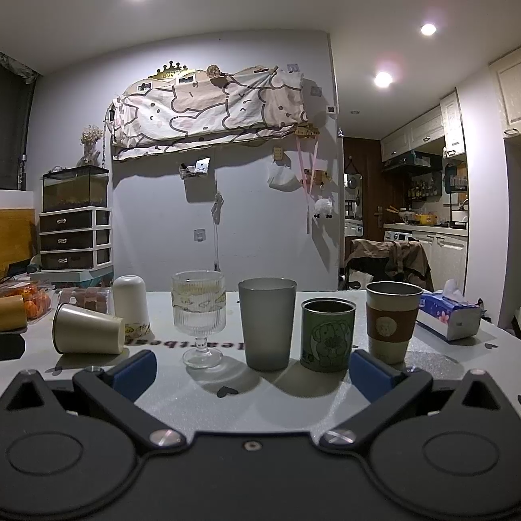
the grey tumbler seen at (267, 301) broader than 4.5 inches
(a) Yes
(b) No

(b)

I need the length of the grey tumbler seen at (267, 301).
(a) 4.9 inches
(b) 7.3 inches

(a)

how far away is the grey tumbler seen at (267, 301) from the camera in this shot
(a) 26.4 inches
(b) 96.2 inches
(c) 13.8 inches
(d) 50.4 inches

(c)

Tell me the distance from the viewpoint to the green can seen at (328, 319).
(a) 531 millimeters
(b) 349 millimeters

(b)

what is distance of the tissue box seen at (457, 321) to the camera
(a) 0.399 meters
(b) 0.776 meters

(a)

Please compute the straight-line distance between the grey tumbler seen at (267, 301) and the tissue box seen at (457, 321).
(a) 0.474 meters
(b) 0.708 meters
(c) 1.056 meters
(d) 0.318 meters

(d)

